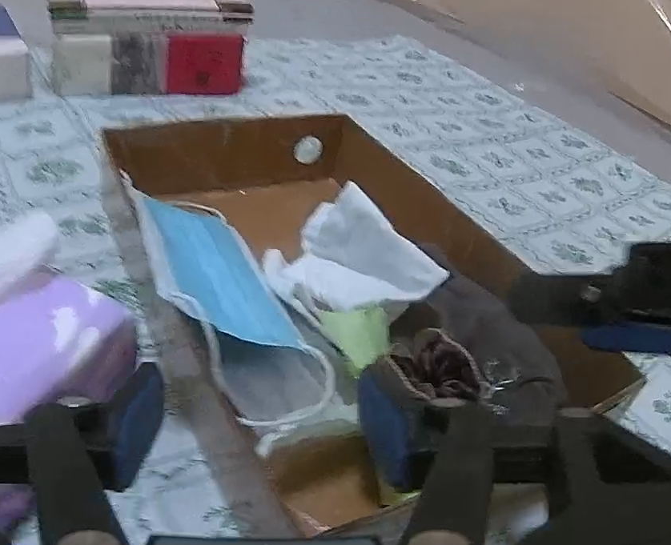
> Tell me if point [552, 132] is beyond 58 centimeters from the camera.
yes
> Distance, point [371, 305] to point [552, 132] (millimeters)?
627 millimeters
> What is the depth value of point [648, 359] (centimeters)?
42.7 centimeters
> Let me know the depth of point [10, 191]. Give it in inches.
16.2 inches
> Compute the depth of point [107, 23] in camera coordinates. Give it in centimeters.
56.5 centimeters
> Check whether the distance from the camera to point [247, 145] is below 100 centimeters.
yes
